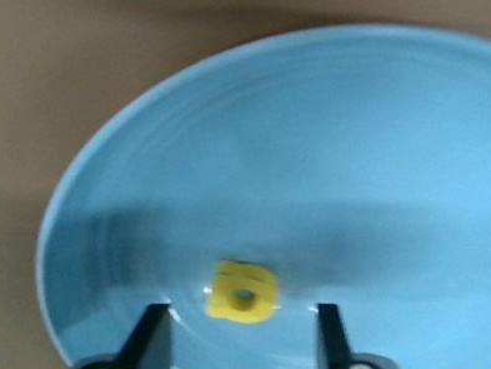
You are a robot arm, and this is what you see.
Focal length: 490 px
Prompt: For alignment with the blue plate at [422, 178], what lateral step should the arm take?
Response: right: 6.0 centimeters

